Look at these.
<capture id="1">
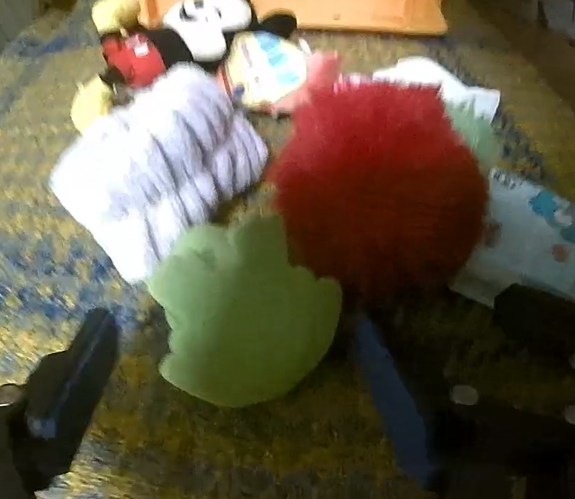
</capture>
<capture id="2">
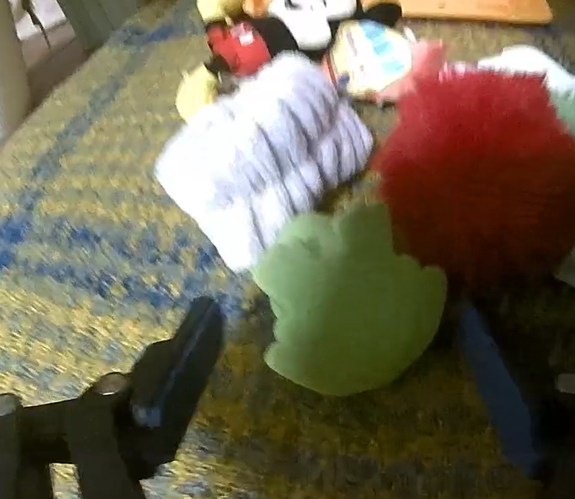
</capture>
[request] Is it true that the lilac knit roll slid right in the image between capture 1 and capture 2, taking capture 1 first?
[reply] yes
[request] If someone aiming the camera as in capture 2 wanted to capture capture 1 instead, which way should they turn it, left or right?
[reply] right
